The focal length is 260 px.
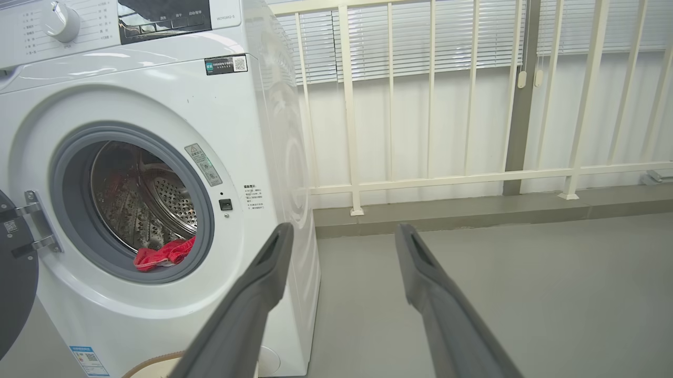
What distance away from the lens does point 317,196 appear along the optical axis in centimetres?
159.7

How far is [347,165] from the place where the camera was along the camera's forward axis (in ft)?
5.034

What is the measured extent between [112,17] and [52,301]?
2.077 ft

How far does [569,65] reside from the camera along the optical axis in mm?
1237

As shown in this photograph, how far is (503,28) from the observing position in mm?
1186

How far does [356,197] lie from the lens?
1486 millimetres

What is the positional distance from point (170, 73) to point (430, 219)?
49.06 inches

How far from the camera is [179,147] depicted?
464 millimetres

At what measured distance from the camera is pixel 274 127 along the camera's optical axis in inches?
20.29

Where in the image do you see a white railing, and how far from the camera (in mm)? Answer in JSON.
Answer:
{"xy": [462, 178], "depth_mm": 1429}

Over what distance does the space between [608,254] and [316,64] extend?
1.590 meters

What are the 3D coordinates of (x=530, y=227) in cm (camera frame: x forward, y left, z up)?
(129.4, -99.6, -8.4)

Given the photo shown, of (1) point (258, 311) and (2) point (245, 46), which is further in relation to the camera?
(2) point (245, 46)

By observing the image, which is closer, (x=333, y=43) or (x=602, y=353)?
(x=602, y=353)

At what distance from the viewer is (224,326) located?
65mm

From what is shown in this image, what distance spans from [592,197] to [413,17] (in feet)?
4.488

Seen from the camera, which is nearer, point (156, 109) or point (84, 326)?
point (156, 109)

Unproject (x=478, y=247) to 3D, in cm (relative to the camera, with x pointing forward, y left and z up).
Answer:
(117.5, -65.3, -17.0)
